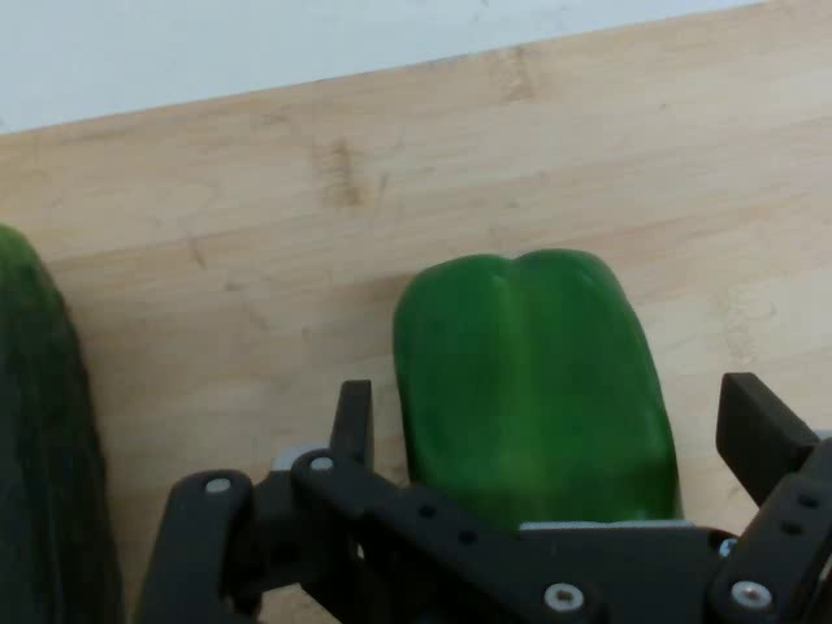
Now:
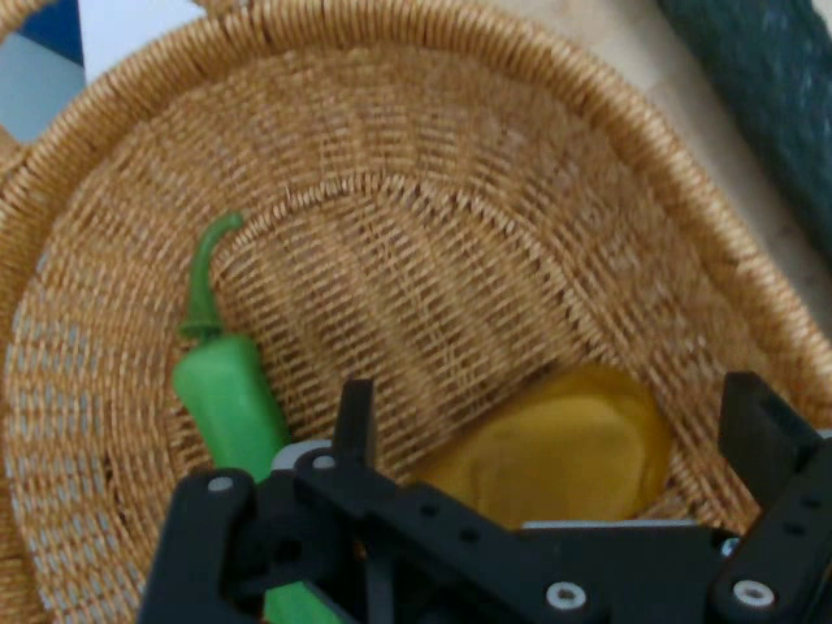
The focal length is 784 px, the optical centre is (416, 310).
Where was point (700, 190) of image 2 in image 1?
out of view
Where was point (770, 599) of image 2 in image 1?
on the gripper
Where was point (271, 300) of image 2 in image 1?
out of view
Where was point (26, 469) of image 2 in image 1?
out of view
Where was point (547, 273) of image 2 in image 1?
out of view
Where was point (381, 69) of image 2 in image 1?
out of view
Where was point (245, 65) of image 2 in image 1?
out of view
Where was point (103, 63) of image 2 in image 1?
out of view
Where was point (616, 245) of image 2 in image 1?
out of view
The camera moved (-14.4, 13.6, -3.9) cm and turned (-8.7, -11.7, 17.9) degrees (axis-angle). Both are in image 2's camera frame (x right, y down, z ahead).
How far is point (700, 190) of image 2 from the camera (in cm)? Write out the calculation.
Same point in image 1: out of view, so can't triangulate
Depth by eye ~ 20.4 cm
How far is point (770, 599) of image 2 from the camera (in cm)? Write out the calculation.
Same point in image 1: it moves with the camera, so can't triangulate
Depth by eye ~ 9.2 cm
